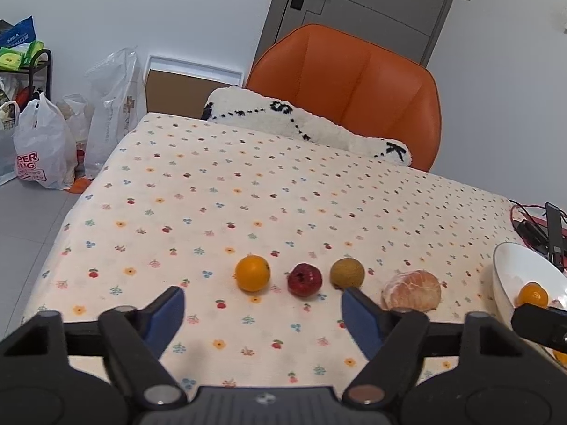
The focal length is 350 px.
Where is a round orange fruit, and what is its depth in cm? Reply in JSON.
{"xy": [251, 270], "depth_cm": 23.4}
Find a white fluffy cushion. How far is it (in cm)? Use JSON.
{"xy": [241, 107], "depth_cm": 73.2}
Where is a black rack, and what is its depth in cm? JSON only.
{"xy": [33, 67], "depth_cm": 121.2}
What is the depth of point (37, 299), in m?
0.182
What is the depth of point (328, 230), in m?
0.333
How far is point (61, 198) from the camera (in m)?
1.286
